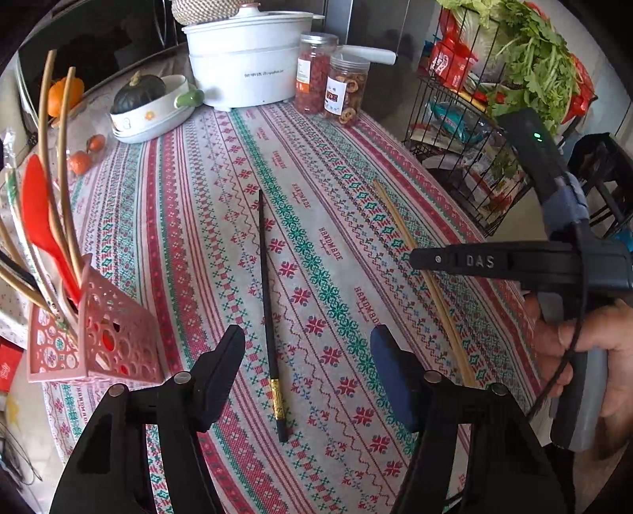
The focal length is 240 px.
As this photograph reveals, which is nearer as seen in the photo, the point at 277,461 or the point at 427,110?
the point at 277,461

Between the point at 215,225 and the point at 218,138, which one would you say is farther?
the point at 218,138

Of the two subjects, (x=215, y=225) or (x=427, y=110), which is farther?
(x=427, y=110)

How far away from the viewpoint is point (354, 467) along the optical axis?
140mm

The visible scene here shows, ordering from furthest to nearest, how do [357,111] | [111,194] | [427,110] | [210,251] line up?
1. [427,110]
2. [357,111]
3. [111,194]
4. [210,251]

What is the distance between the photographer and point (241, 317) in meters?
0.20

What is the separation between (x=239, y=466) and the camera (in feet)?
0.45

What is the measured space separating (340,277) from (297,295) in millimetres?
43

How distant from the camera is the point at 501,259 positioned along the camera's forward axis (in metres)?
0.09

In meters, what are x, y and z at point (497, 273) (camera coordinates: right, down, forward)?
(0.093, 0.003, 0.094)

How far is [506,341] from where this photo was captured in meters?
0.19

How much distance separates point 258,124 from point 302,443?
41.4 centimetres

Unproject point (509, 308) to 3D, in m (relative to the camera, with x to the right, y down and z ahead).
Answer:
(0.230, 0.048, 0.206)

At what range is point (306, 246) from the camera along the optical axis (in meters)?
0.23

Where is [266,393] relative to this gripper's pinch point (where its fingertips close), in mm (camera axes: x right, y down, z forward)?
(-33, 63, 38)

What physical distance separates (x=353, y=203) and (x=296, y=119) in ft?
0.66

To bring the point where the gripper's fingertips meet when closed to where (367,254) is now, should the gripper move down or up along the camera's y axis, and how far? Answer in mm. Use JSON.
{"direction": "up", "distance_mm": 47}

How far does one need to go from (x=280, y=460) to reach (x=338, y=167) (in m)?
0.32

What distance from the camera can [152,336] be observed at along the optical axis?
17.4 cm

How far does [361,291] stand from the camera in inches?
8.43

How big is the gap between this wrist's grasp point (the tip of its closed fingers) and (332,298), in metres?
0.08

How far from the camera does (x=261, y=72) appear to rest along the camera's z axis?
28.6cm

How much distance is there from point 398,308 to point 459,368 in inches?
3.35

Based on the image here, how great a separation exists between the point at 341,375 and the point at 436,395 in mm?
126

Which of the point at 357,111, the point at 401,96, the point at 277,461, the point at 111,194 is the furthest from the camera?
the point at 401,96

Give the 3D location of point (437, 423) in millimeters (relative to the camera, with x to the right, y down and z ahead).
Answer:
(36, 44, 50)

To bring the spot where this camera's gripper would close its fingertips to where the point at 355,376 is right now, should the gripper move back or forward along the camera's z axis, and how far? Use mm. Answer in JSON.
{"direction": "forward", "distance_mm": 47}
